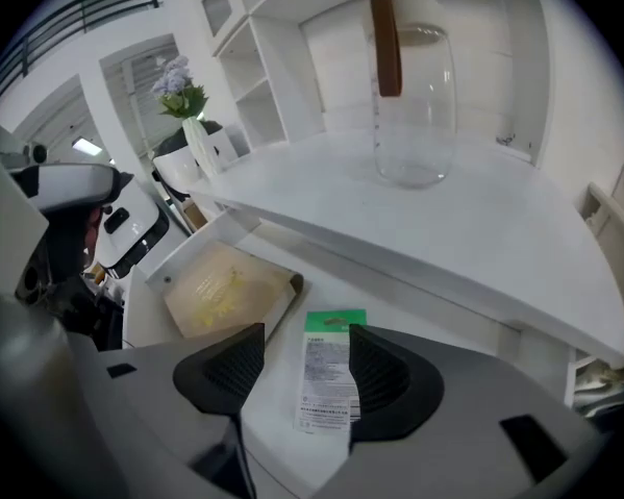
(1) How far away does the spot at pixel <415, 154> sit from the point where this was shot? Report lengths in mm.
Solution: around 101 millimetres
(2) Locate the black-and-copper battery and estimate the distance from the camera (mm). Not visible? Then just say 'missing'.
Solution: missing
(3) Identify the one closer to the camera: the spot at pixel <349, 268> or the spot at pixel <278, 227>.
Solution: the spot at pixel <349, 268>
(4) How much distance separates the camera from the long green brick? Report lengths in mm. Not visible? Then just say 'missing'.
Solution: missing
